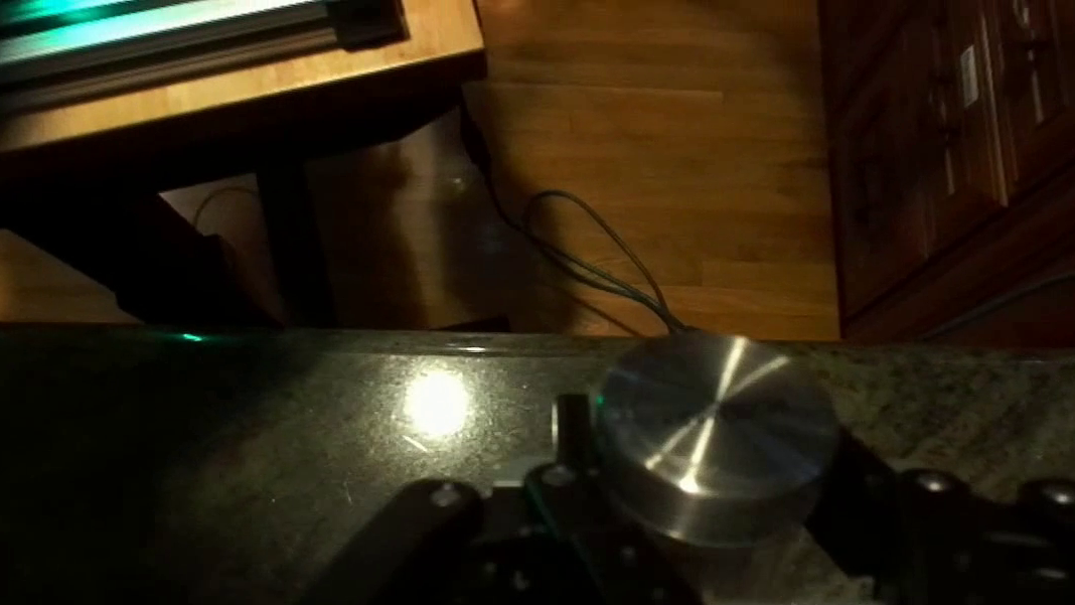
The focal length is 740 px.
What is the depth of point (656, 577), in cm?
9.2
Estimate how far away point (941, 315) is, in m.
0.969
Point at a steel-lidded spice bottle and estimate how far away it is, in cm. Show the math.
Position in the image: (722, 440)
Edge pixels: (591, 399), (824, 477)
Size in the image = √((824 - 591)² + (477 - 399)²) = 246 px
True size ≈ 4.4 cm
Distance = focal length · true size / size in the image = 740 · 4.4 / 246 = 13.2 cm
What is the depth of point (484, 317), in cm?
131.8
